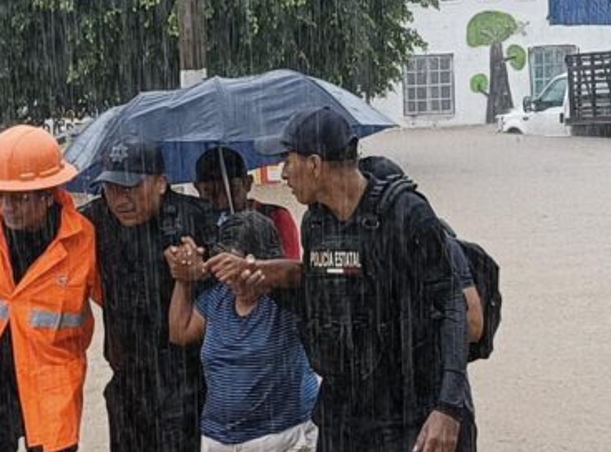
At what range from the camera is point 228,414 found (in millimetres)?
4480

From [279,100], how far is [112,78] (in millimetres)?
14027

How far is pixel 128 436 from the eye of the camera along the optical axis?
16.6ft

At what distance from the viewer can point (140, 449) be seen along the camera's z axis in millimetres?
5042

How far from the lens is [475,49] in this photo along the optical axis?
131ft

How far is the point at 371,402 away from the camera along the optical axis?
4.28 meters

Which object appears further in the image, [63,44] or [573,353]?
[63,44]

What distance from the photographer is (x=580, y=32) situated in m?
40.2

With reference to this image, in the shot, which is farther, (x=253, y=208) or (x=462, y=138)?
(x=462, y=138)

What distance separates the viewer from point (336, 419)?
4.33 meters

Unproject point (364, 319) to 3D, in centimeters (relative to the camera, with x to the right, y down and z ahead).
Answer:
(19, 30, 420)

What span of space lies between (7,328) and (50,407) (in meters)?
0.32

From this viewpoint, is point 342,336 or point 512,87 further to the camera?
point 512,87

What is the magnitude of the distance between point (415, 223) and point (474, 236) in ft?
33.2

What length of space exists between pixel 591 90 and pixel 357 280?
2644 cm

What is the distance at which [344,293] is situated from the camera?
418 centimetres

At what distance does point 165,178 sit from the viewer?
4.75 m

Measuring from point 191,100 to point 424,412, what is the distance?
5.88 ft

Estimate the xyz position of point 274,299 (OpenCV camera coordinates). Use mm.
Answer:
(-102, 246, 4443)

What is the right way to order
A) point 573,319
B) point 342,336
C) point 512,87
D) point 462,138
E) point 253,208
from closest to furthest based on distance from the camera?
point 342,336 → point 253,208 → point 573,319 → point 462,138 → point 512,87

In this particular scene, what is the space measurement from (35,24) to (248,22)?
3.25 metres

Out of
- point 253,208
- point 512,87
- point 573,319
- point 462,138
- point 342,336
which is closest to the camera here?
point 342,336

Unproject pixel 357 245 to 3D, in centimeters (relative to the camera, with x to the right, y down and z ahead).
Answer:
(16, 6, 415)
